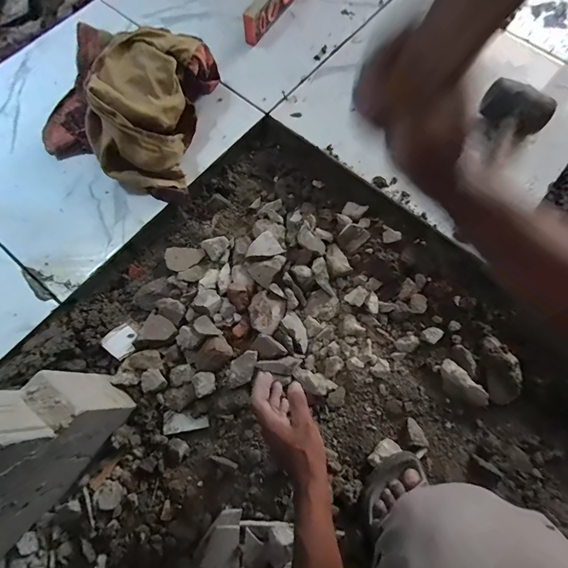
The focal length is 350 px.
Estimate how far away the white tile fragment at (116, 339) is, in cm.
59.7
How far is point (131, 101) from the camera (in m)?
0.548
